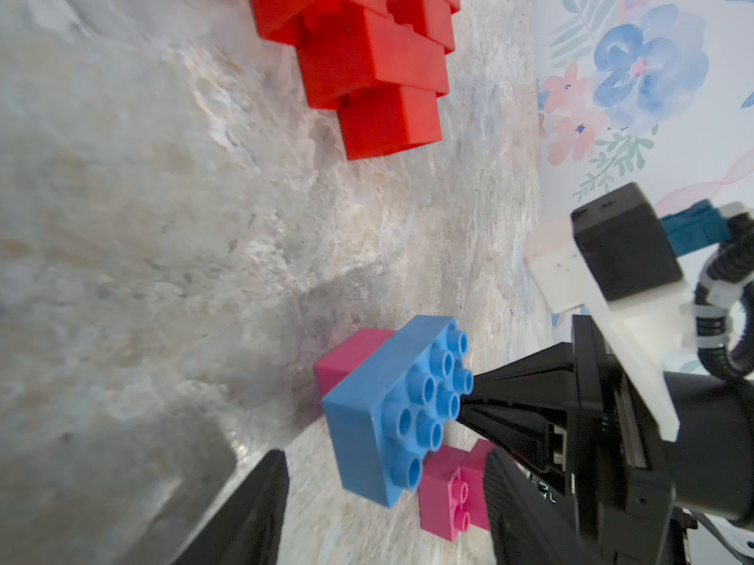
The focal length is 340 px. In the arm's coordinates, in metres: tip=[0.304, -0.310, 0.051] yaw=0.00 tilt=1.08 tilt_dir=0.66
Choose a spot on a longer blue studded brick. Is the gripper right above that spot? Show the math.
Longer blue studded brick: at (389, 408)
Spot straight below the gripper: (387, 461)
Offset right in the picture ~ -0.002 m
Offset up in the picture ~ 0.014 m
Picture right, in the arm's axes = (cos(yaw), sin(yaw)) = (cos(0.00), sin(0.00)) = (1.000, 0.000)
Picture up, in the arm's axes = (-sin(yaw), cos(yaw)) = (0.000, 1.000)
Move = offset right * picture right + offset up * picture up = -0.002 * (1.000, 0.000) + 0.014 * (0.000, 1.000) = (-0.002, 0.014) m
New position = tip + move = (0.304, -0.310) + (-0.002, 0.014) = (0.302, -0.296) m
Length of the move = sqrt((-0.002)**2 + 0.014**2) = 0.014 m
Lined up (within 0.02 m)? 0.014 < 0.02, so yes
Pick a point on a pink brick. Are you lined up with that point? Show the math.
Pink brick: at (362, 344)
Spot straight below the gripper: (387, 461)
Offset right in the picture ~ 0.020 m, ignoring height (the point only appears left of the landing spot because of the viewpoint)
Offset up in the picture ~ 0.028 m
Picture right, in the arm's axes = (cos(yaw), sin(yaw)) = (cos(0.00), sin(0.00)) = (1.000, 0.000)
Picture up, in the arm's axes = (-sin(yaw), cos(yaw)) = (0.000, 1.000)
Move = offset right * picture right + offset up * picture up = 0.020 * (1.000, 0.000) + 0.028 * (0.000, 1.000) = (0.020, 0.028) m
New position = tip + move = (0.304, -0.310) + (0.020, 0.028) = (0.324, -0.282) m
Length of the move = sqrt(0.020**2 + 0.028**2) = 0.034 m
Lined up (within 0.02 m)? 0.034 >= 0.02, so no
